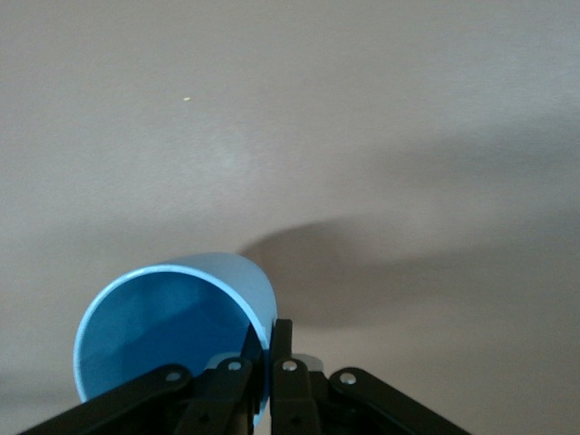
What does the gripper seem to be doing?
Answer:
Gripping a blue cup
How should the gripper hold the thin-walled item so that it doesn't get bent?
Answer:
Gently, with light pressure
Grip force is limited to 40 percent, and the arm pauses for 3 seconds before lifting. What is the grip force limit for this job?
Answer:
40 percent
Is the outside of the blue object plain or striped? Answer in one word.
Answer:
Plain
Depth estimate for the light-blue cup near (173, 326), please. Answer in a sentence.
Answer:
From the lens, the light-blue cup near (173, 326) is about 20.0 centimetres away.
